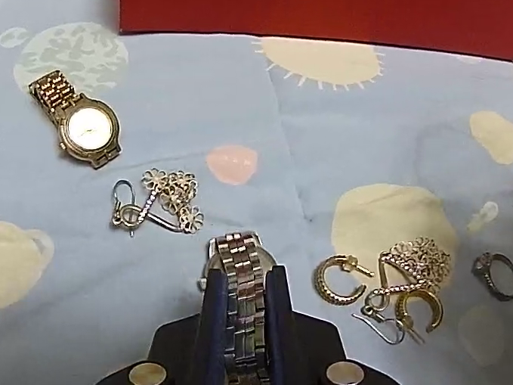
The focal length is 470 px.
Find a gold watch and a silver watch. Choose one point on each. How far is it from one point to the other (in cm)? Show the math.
Gold watch: at (86, 122), depth ≈ 16.3 cm
Silver watch: at (237, 253), depth ≈ 14.6 cm
Difference in the image plane ≈ 7.0 cm
Depth difference = 16.3 - 14.6 = 1.7 cm
Total distance = √(difference in the image plane² + depth difference²) = √(7.0² + 1.7²) = 7.2 cm
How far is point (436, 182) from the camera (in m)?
0.189
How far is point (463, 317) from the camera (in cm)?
15.5
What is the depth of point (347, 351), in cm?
14.2
